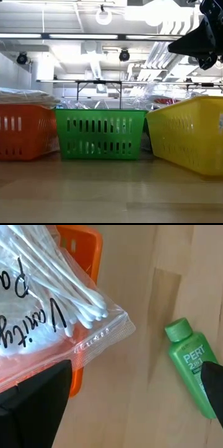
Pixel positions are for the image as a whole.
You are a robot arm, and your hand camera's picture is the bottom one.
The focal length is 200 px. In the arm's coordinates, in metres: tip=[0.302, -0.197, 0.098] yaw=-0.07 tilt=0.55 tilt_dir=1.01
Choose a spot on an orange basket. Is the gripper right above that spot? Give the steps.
Orange basket: pixel (86, 253)
Going straight down, the gripper lands at: (102, 370)
Error right in the picture ≈ -0.026 m
Error up in the picture ≈ 0.083 m
Picture right, in the arm's axes = (cos(yaw), sin(yaw)) = (cos(-0.07), sin(-0.07)) = (0.998, -0.070)
Picture up, in the arm's axes = (-sin(yaw), cos(yaw)) = (0.070, 0.998)
Move = error right · picture right + error up · picture up = -0.026 · (0.998, -0.070) + 0.083 · (0.070, 0.998) = (-0.020, 0.085) m
Goal = tip + move = (0.302, -0.197) + (-0.020, 0.085) = (0.282, -0.112) m
Distance to move = √((-0.020)² + 0.085²) = 0.087 m
Lined up (within 0.02 m)? 0.087 ≥ 0.02, so no
